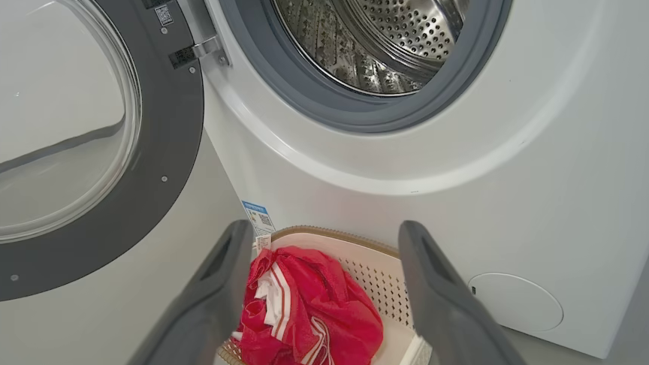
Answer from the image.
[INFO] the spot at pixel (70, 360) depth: 25.0 inches
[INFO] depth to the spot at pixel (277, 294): 18.8 inches
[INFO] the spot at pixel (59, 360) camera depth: 25.3 inches
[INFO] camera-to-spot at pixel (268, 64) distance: 17.2 inches
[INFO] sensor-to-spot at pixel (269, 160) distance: 21.0 inches
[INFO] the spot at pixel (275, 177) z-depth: 21.8 inches
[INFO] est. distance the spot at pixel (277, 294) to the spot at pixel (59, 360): 19.0 inches
